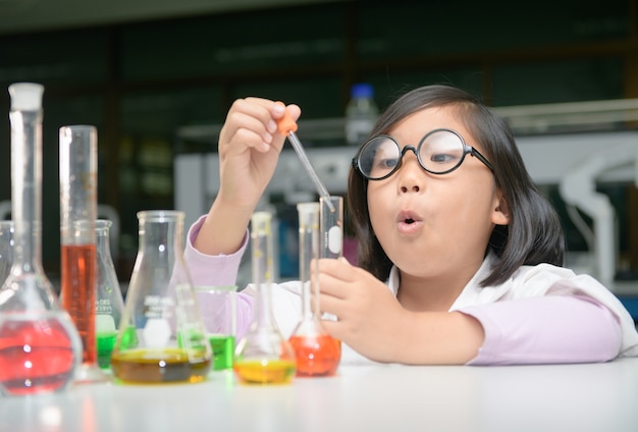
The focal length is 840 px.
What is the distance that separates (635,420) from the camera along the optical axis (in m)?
0.58

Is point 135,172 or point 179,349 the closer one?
point 179,349

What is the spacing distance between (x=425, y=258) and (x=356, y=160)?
0.19 metres

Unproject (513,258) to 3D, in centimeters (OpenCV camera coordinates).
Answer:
(29, 6, 127)

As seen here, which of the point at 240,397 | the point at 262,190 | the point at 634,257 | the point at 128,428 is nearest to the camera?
the point at 128,428

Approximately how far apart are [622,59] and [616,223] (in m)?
2.28

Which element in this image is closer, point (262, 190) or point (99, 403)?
point (99, 403)

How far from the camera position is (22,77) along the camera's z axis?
618 cm

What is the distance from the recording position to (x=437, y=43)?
5.18m

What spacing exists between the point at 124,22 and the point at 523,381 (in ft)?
18.1

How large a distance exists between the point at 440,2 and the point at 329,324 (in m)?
4.66

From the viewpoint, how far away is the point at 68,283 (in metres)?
0.73

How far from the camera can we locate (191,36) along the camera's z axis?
5758mm

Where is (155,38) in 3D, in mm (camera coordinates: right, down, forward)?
(-1144, -1244, 5855)

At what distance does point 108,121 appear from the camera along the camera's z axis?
593cm

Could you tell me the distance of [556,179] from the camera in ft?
9.31

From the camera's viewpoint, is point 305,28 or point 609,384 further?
point 305,28

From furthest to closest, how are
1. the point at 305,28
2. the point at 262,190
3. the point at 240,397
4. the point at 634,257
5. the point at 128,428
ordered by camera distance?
the point at 305,28, the point at 634,257, the point at 262,190, the point at 240,397, the point at 128,428

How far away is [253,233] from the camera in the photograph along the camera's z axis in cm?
72

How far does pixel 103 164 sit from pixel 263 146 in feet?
17.1

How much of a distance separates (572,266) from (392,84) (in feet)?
8.28

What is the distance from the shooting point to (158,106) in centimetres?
585

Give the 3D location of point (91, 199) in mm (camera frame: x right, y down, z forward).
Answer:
(-198, -15, 729)
